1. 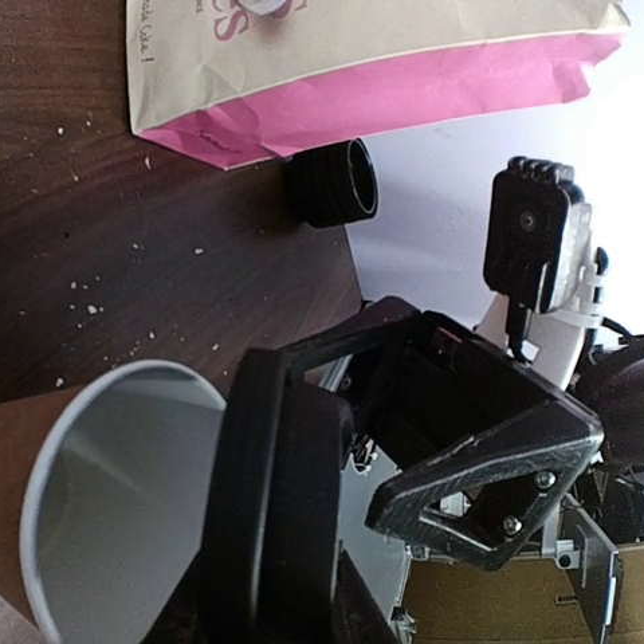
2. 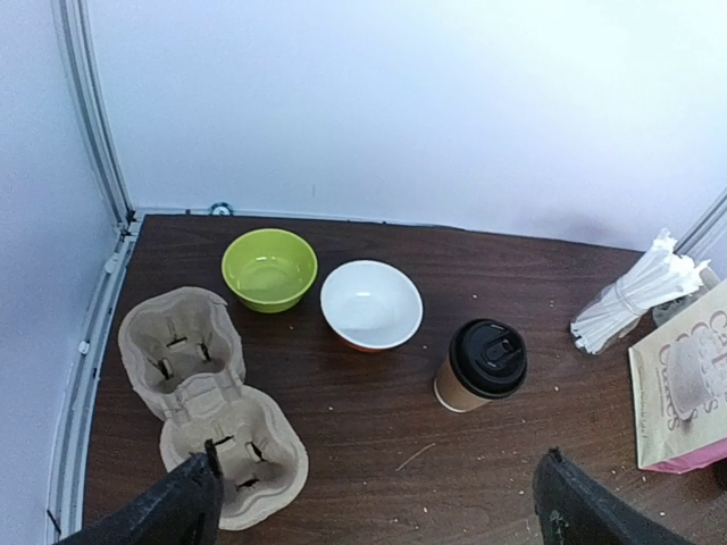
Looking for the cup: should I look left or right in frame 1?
left
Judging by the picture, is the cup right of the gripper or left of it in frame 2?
right
